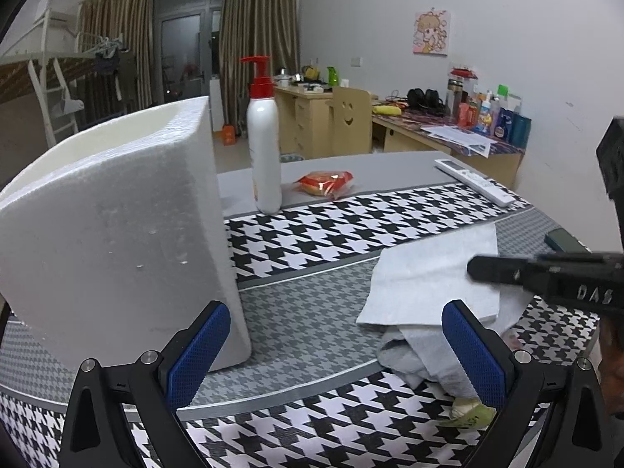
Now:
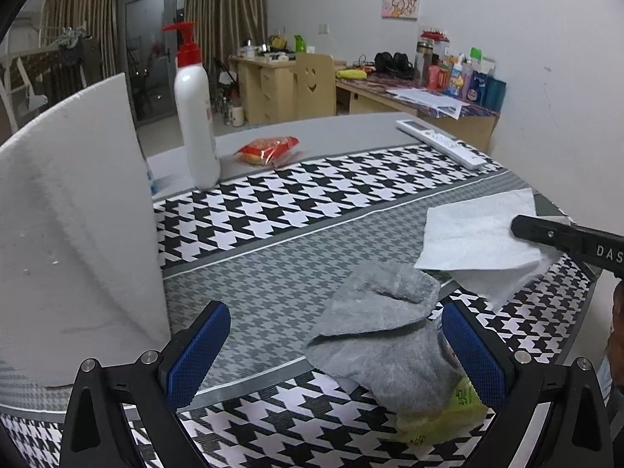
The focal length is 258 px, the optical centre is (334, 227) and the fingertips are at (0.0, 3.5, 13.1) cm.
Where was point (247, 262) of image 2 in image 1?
[318, 281]
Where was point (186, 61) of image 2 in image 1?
[260, 93]
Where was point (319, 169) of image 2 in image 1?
[372, 203]
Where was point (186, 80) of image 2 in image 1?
[261, 111]
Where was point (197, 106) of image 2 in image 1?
[269, 137]
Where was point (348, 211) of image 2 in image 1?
[402, 241]
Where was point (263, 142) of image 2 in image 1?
[322, 175]
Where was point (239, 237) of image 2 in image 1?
[308, 258]
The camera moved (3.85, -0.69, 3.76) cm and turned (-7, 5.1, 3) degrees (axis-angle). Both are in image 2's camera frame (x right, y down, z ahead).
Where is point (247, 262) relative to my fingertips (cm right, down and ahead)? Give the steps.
In image 1: (318, 281)
Lens distortion: too large to triangulate
Estimated depth ≈ 20.5 cm
Right of the camera ≈ -7.3 cm
Down from the camera ≈ 2.9 cm
From the fingertips = (right, down, depth) − fingertips = (-7.3, 2.9, 20.5) − (0.0, 3.5, 13.1) = (-7.3, -0.6, 7.4) cm
Is that point where the fingertips would close? no
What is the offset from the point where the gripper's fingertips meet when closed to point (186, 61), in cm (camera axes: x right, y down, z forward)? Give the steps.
In image 1: (260, 93)
Lens distortion: too large to triangulate
Estimated depth ≈ 19.2 cm
Right of the camera ≈ -15.5 cm
Down from the camera ≈ -17.3 cm
From the fingertips = (right, down, depth) − fingertips = (-15.5, -17.3, 19.2) − (0.0, 3.5, 13.1) = (-15.5, -20.8, 6.1) cm
Is that point where the fingertips would close? no
